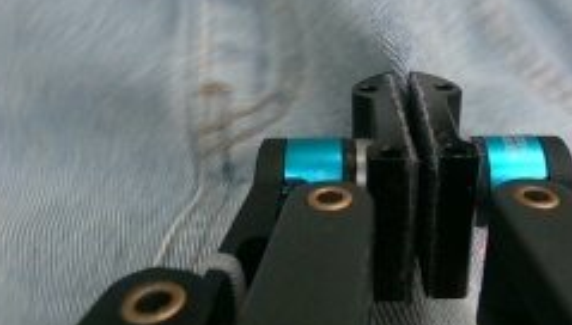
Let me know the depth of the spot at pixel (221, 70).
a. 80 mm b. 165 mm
b
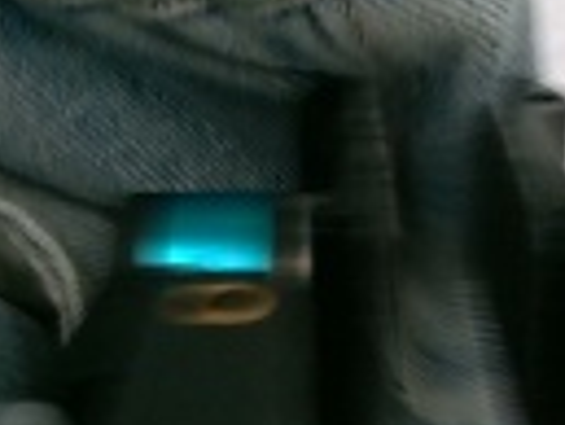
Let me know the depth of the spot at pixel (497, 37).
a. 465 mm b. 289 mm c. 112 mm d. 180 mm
c
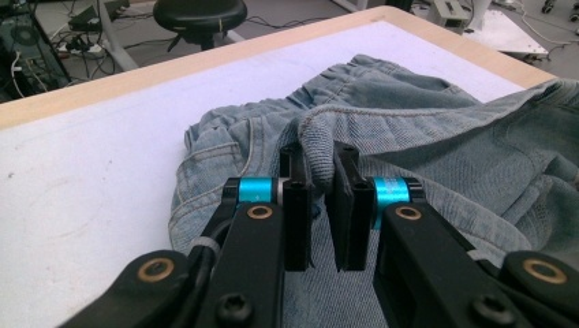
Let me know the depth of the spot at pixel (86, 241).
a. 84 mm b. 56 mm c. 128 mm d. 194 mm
d
